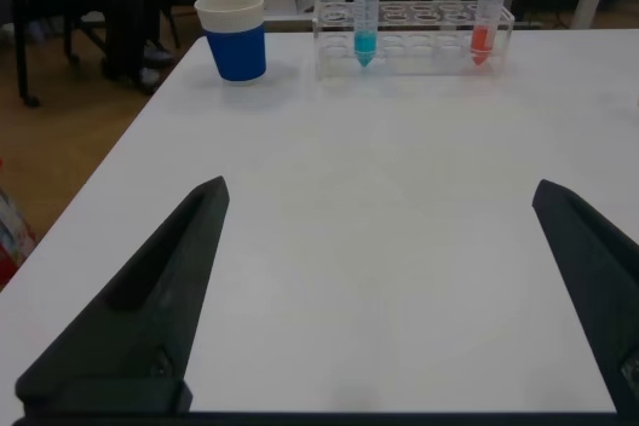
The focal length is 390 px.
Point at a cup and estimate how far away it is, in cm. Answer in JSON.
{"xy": [229, 12], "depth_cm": 41.3}
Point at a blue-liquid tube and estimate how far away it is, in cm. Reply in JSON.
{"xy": [363, 36], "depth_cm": 46.8}
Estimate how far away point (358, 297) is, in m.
0.262
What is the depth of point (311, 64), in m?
0.527
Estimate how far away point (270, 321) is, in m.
0.249
